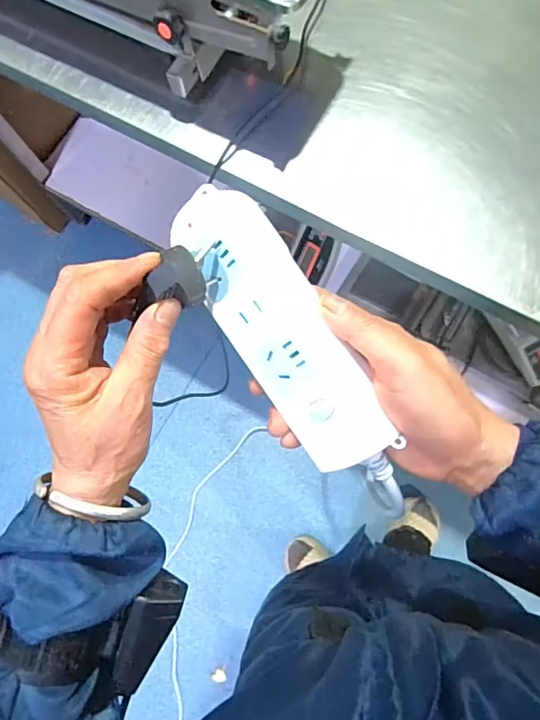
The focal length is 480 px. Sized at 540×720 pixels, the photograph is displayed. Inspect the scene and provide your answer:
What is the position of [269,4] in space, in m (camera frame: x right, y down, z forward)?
(0.000, -0.357, 0.486)

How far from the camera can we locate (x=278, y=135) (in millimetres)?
644

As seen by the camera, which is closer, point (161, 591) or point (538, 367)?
point (161, 591)

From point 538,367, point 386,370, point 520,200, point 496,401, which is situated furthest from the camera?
point 496,401

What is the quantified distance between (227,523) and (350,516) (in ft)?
1.017

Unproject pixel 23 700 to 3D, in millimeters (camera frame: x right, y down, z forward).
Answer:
(-128, 177, 252)

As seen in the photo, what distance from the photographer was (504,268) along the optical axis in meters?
0.589

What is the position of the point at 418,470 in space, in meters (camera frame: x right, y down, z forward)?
(0.083, 0.062, 0.270)

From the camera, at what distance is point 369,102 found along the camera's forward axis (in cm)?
64.3

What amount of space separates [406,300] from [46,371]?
927 millimetres

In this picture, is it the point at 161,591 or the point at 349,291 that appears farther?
the point at 349,291

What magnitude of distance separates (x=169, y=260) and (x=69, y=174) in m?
1.146

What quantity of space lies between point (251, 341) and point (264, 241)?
0.183 feet

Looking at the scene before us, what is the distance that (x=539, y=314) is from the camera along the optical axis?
57.4 cm

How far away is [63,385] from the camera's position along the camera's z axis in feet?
0.760

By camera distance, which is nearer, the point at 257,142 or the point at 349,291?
the point at 257,142

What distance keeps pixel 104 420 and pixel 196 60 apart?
1.834ft

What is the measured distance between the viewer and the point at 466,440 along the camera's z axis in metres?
0.239

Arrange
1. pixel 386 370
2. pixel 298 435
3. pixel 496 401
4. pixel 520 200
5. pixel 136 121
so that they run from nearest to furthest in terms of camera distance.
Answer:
pixel 386 370 < pixel 298 435 < pixel 520 200 < pixel 136 121 < pixel 496 401

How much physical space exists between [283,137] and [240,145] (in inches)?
2.32

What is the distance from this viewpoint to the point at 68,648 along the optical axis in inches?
10.26

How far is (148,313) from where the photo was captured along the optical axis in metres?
0.247

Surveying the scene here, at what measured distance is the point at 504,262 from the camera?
590mm
